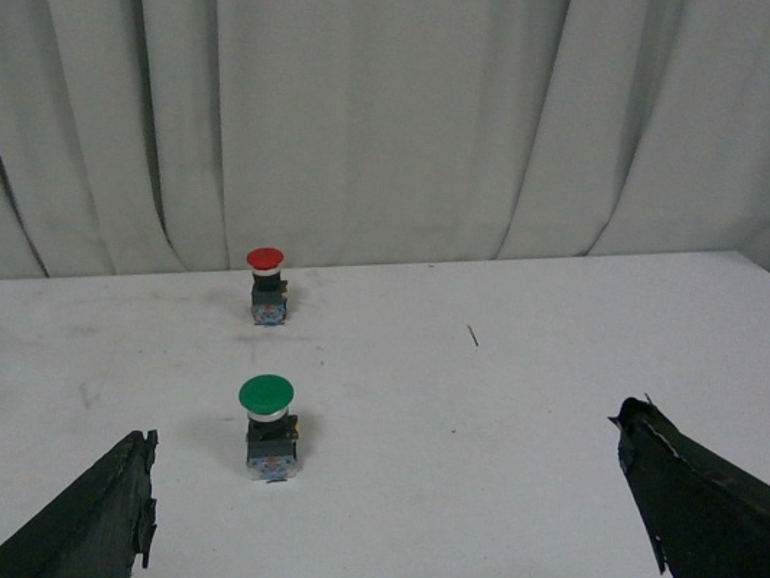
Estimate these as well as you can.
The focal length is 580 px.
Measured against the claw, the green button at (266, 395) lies left.
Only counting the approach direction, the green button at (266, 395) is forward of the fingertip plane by 9 in.
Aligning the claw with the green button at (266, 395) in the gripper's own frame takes 2 in left and 7 in down.
